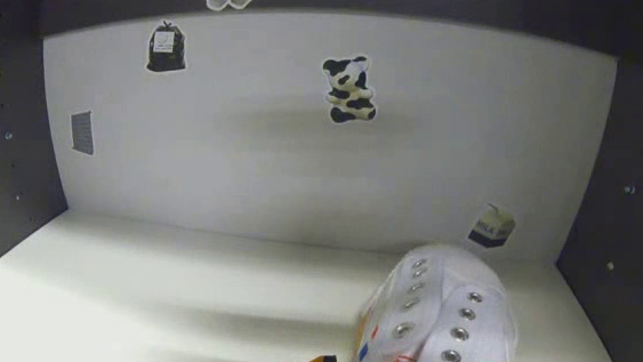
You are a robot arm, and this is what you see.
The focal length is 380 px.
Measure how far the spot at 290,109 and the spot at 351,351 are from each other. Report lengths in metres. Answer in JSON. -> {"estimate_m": 0.191}
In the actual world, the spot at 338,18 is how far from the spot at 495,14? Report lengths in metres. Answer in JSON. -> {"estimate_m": 0.111}
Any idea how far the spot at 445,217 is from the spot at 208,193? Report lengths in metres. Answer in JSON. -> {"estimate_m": 0.199}
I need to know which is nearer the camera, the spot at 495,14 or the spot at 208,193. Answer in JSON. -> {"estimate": "spot at 495,14"}
